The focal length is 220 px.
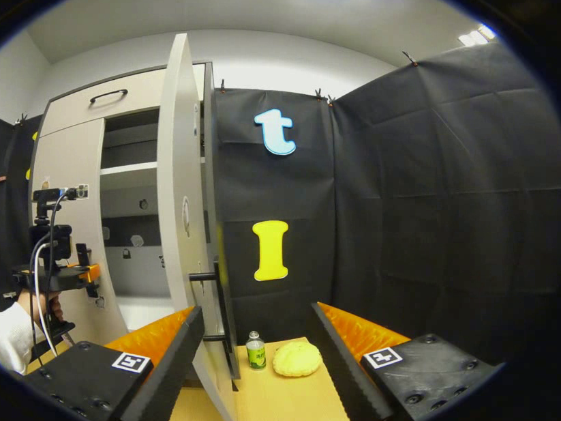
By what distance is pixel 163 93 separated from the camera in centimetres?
16.4

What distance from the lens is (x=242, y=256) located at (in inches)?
32.87

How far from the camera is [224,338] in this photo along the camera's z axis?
0.691ft

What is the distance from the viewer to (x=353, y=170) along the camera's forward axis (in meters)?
0.877

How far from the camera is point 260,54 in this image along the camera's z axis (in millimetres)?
926

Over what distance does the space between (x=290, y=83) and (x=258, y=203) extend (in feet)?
2.380

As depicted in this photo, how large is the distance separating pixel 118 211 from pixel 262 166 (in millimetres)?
577

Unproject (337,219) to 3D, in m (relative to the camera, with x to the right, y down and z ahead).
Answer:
(0.254, 0.044, 0.940)

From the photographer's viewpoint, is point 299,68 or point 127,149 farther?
point 299,68

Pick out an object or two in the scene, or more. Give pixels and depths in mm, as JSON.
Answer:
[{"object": "small green bottle", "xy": [255, 350], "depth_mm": 574}, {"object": "drawer", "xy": [109, 106], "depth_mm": 326}]

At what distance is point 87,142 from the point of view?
1.023 feet

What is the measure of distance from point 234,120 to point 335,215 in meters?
0.637

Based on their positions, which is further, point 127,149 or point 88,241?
point 127,149

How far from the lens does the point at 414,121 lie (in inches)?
24.52

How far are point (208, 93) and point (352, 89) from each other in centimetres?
100.5

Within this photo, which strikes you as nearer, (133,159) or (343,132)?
(133,159)

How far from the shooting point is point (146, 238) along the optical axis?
602 millimetres

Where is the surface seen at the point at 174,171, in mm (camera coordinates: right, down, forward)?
(-93, -40, 174)
